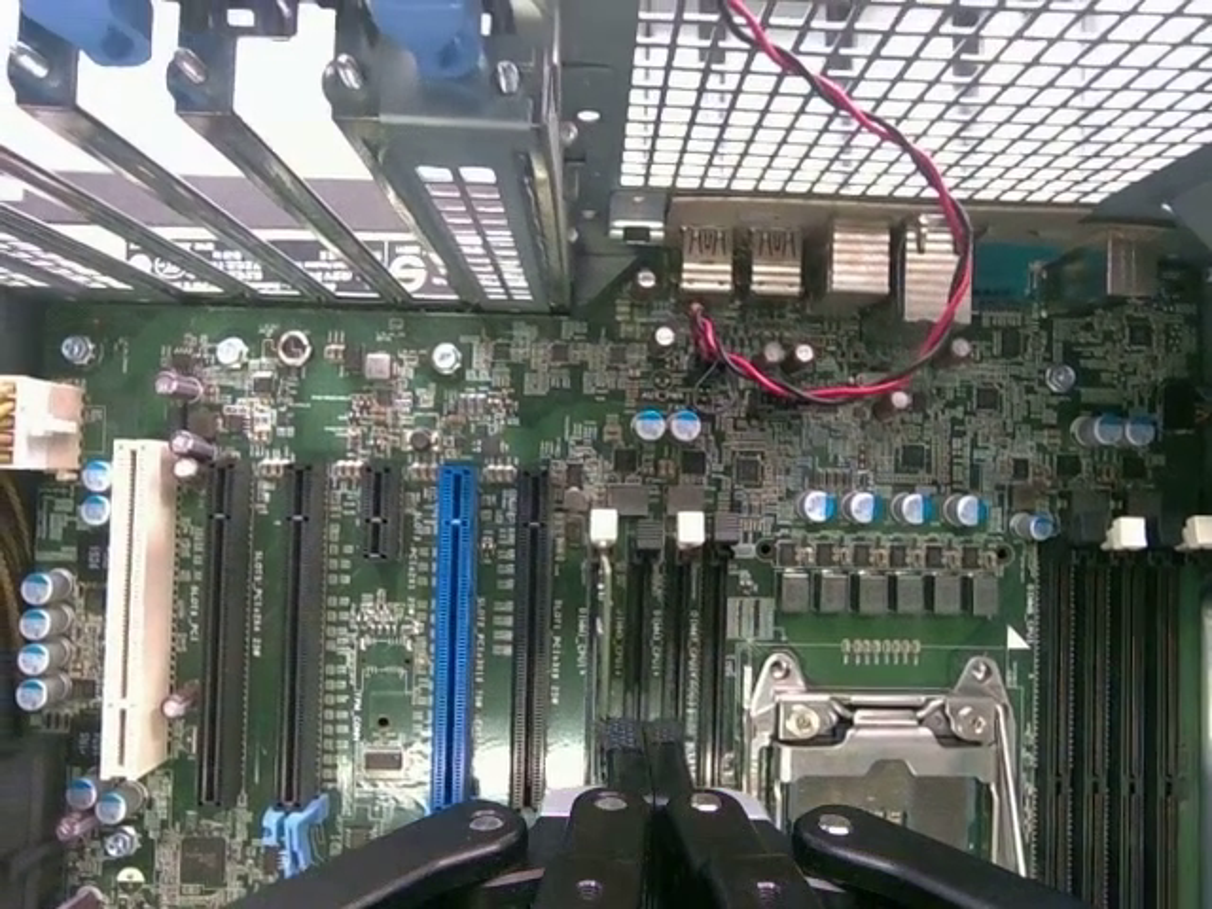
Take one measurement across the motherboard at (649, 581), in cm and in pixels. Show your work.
Physical size: about 31.1 cm
Edges: (44, 584), (1197, 580)
Size in the image = sqrt((1197 - 44)^2 + (584 - 580)^2) = 1153 px
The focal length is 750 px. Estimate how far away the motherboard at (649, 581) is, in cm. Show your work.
Distance = focal length * physical size / size in the image = 750 * 31.1 / 1153 = 20.2 cm
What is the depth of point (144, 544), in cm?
18.8
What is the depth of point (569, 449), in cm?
20.4
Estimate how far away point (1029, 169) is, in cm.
15.3
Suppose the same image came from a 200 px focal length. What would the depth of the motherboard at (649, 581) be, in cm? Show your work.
Distance = focal length * physical size / size in the image = 200 * 31.1 / 1153 = 5.4 cm
